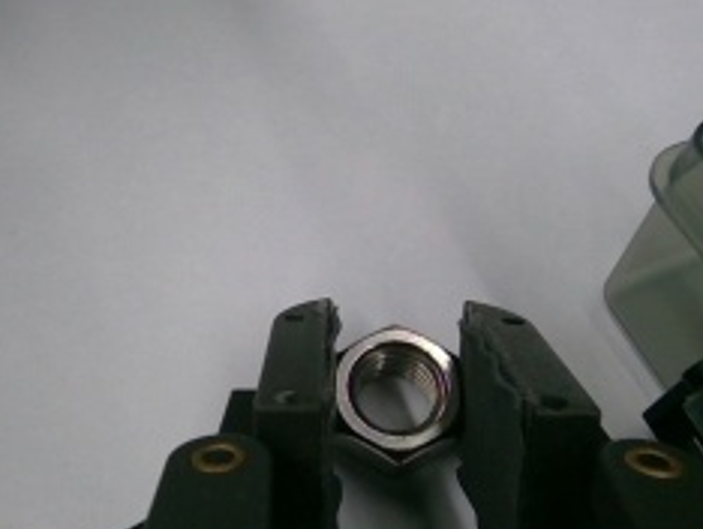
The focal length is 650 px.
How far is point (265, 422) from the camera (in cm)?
7.0
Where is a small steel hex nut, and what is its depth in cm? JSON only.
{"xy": [392, 356], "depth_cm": 9.8}
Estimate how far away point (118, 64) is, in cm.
15.7
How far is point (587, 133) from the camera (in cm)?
14.2
